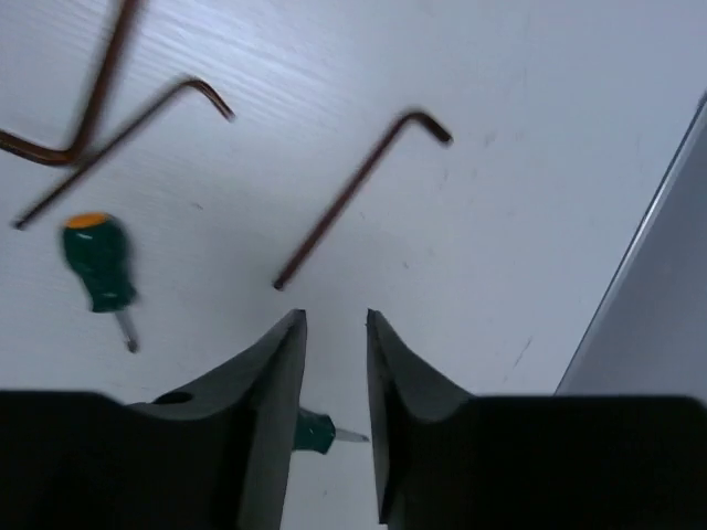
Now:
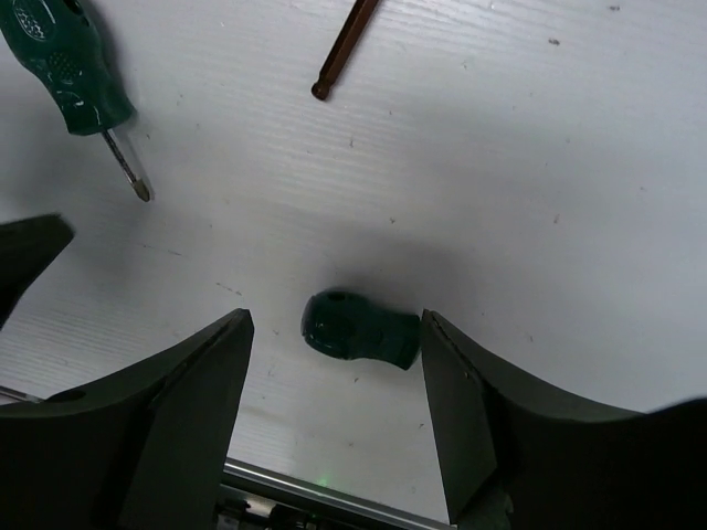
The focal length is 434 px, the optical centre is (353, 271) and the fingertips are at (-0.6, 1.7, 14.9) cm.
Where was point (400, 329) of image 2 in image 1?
[323, 426]
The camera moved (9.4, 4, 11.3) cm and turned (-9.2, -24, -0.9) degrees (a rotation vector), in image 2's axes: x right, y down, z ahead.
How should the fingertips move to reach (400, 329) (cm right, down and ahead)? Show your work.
In image 1: (323, 426)
Lens distortion: small
With the camera's turn undone = (323, 426) rotated by (9.2, 24, 0.9) degrees = (507, 358)
Shift in x = 507 - 400 = 107 px
Pixels from centre = 507 - 353 = 154 px
Depth = (focal length * move right - pixels from centre * move ahead) / shift = (434 * 9.4 - 154 * 11.3) / 107 = (4079.6 - 1740.2) / 107 = 2339.4 / 107 = 21.9 cm
Right of the camera = (x - centre x) * depth / focal length = (400 - 353) * 21.9 / 434 = 2.4 cm
Down from the camera = (y - centre y) * depth / focal length = (329 - 271) * 21.9 / 434 = 2.9 cm
From the fingertips = (right, down, depth) - fingertips = (2.4, 2.9, 21.9) - (-0.6, 1.7, 14.9) = (3.0, 1.2, 7.0) cm
Between the fingers? no
